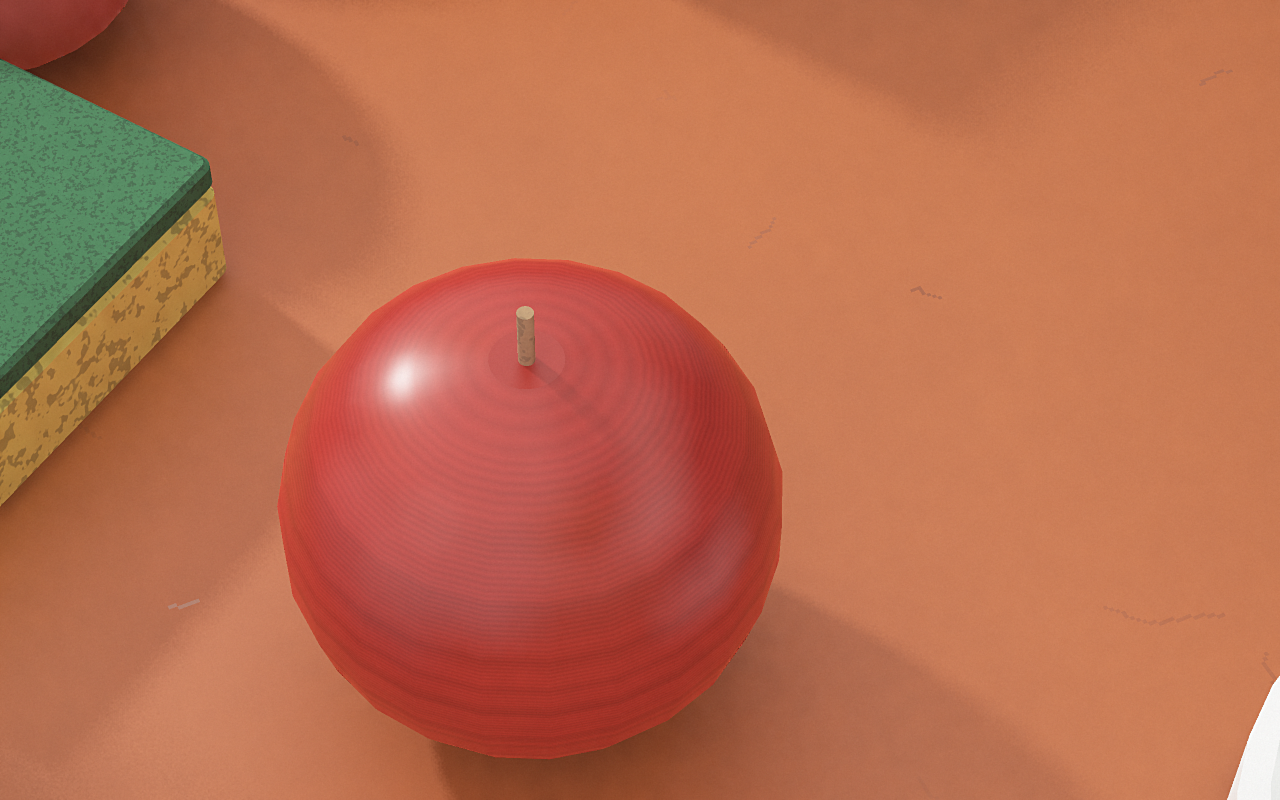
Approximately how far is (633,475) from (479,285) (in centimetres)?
4.1

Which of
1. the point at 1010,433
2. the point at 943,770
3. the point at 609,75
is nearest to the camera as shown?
the point at 943,770

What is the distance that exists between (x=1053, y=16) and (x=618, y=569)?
204mm

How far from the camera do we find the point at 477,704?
1.273 ft

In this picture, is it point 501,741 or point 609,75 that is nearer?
point 501,741

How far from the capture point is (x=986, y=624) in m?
0.444

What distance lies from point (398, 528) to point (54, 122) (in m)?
0.133

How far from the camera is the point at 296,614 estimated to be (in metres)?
0.444

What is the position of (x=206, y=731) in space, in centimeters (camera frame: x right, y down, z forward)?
(-6.9, 5.3, 43.0)

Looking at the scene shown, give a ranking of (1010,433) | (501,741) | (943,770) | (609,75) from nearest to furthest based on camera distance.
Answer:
(501,741) < (943,770) < (1010,433) < (609,75)

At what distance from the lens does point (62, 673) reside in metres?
0.437

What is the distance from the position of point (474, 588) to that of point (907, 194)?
160mm

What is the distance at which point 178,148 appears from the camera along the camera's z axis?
1.541ft

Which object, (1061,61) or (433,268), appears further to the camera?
(1061,61)

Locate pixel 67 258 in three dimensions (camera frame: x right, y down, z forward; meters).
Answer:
(-0.096, -0.024, 0.453)

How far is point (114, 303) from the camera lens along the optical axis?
459 mm

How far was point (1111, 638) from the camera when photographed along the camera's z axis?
17.43 inches

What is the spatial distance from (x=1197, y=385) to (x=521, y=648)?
0.507 ft

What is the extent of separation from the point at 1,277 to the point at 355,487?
98 millimetres

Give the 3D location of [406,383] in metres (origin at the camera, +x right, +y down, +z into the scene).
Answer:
(-0.033, -0.002, 0.387)

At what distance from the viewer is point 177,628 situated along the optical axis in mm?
442

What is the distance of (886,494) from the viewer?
0.461 meters

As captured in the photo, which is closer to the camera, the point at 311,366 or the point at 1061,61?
the point at 311,366
